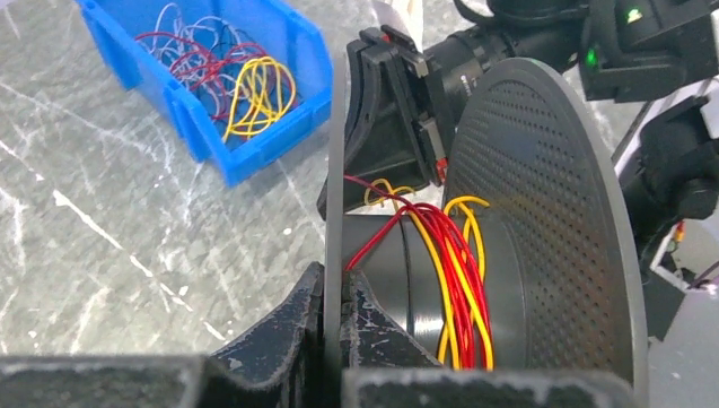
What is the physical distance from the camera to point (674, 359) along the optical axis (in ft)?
1.50

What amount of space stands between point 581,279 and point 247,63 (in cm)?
46.2

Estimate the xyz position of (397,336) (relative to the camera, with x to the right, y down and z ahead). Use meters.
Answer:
(0.007, 0.024, 0.089)

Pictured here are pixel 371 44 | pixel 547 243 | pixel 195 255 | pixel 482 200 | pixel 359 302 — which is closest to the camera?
pixel 359 302

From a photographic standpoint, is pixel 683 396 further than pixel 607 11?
Yes

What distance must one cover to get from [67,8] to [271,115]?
0.32 meters

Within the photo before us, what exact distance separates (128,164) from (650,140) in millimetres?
515

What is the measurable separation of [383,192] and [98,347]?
0.28m

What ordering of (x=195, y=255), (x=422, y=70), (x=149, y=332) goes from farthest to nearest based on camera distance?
1. (x=195, y=255)
2. (x=149, y=332)
3. (x=422, y=70)

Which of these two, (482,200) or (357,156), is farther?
(357,156)

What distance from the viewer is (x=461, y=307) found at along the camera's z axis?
15.1 cm

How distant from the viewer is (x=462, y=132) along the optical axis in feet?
0.70

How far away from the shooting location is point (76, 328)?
1.384 feet

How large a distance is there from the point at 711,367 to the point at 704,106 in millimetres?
247

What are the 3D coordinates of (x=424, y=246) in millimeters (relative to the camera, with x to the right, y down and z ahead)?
(22, 14, 164)

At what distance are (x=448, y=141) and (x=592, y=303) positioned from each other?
0.21 meters

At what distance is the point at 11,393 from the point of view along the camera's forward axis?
3.2 cm

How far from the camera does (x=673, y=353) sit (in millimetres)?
459

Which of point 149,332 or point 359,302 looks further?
point 149,332

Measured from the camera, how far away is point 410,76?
29.6cm

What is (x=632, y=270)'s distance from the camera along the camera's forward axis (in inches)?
4.19

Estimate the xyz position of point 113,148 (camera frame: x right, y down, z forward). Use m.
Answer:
(-0.263, -0.059, 0.520)

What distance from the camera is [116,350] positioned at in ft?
1.36
